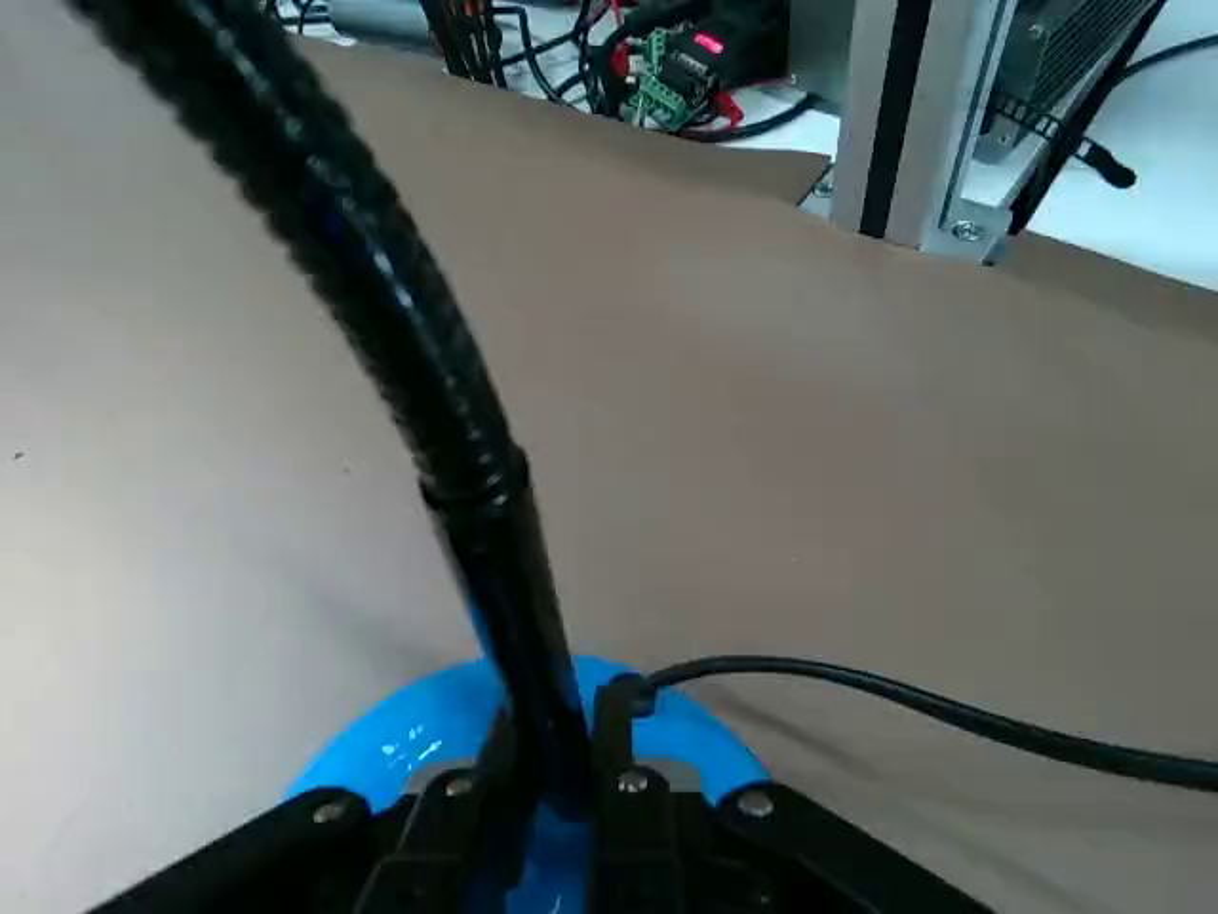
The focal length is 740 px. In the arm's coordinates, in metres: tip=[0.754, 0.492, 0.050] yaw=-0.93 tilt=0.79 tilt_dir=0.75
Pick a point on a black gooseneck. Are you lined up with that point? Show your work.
Black gooseneck: pixel (391, 341)
Going straight down, the gripper lands at: (571, 718)
Gap right in the picture ~ 0.004 m
Gap up in the picture ~ -0.008 m (measured parallel to the ground, though from here the point appears above the landing spot)
Picture right, in the arm's axes = (cos(yaw), sin(yaw)) = (cos(-0.93), sin(-0.93)) = (0.598, -0.802)
Picture up, in the arm's axes = (-sin(yaw), cos(yaw)) = (0.802, 0.598)
Move = gap right * picture right + gap up * picture up = 0.004 * (0.598, -0.802) + (-0.008) * (0.802, 0.598) = (-0.004, -0.008) m
Target = tip + move = (0.754, 0.492) + (-0.004, -0.008) = (0.750, 0.484) m
Distance to move = sqrt((-0.004)**2 + (-0.008)**2) = 0.009 m
Lined up (within 0.02 m)? 0.009 < 0.02, so yes
